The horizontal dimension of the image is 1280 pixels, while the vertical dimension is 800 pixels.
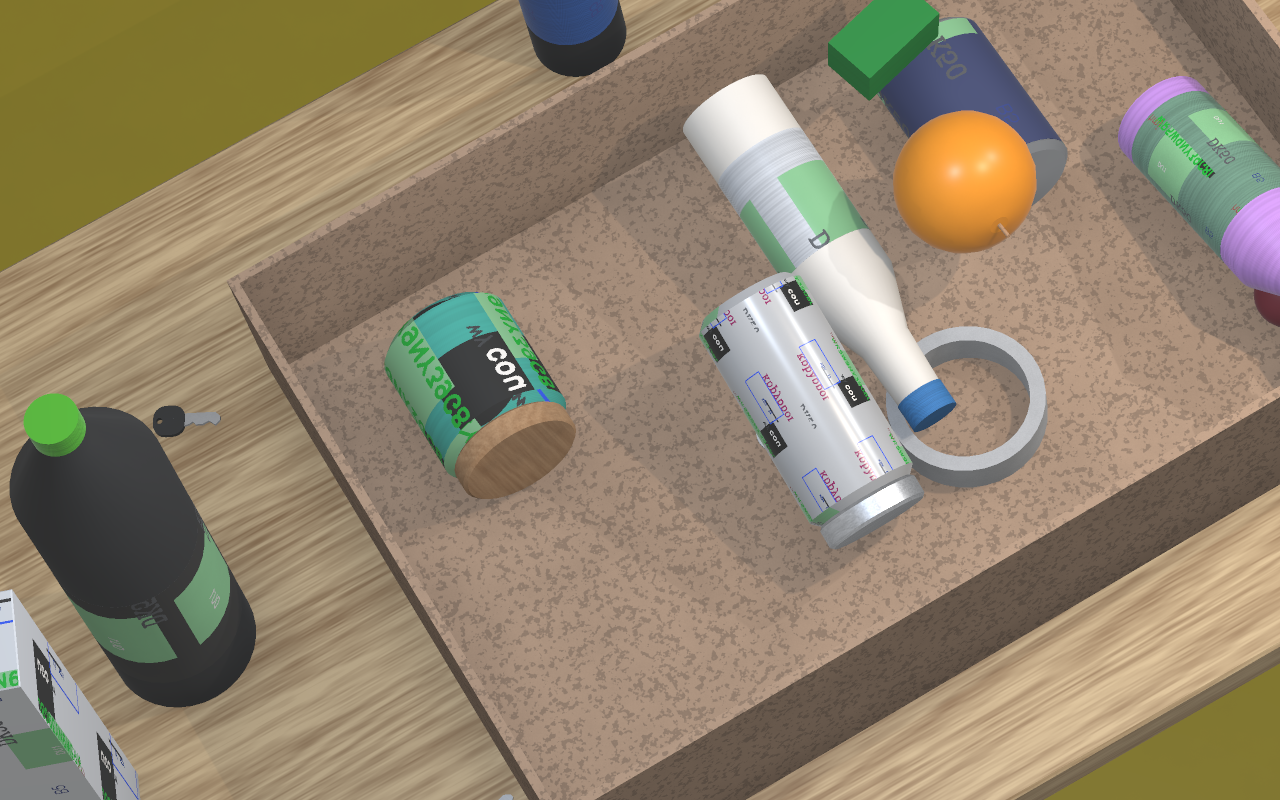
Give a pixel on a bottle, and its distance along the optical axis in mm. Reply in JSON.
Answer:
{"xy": [814, 235], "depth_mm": 2524}

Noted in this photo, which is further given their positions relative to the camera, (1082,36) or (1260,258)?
(1082,36)

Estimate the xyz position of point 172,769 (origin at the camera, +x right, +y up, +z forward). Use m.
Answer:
(-0.275, -0.218, 2.529)

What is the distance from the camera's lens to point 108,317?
8.744 ft

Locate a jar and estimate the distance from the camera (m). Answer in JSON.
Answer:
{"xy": [480, 394], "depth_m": 2.512}

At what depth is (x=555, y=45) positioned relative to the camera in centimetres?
266.2

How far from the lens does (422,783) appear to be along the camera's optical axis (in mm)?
2504

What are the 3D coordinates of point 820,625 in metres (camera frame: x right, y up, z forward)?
(0.106, -0.132, 2.510)

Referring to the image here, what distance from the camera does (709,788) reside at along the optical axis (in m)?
2.431

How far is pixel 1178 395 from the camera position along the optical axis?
2.543 metres

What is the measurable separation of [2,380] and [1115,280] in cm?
68.7

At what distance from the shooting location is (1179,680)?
2.469m

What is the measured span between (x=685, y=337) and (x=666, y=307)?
0.024 meters

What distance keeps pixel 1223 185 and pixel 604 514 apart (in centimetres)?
41.4

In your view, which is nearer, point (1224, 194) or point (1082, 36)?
point (1224, 194)

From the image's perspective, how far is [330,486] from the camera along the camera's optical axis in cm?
259.5

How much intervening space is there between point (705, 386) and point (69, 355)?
39.9cm

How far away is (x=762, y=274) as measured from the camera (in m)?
2.614
